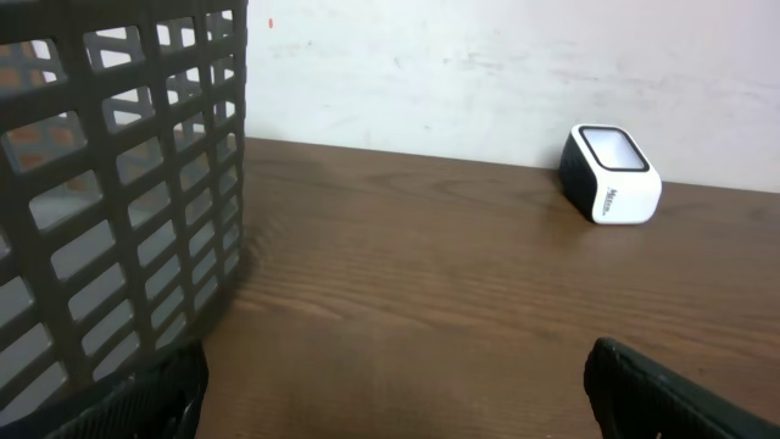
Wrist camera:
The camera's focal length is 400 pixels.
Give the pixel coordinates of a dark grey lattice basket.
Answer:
<122, 183>
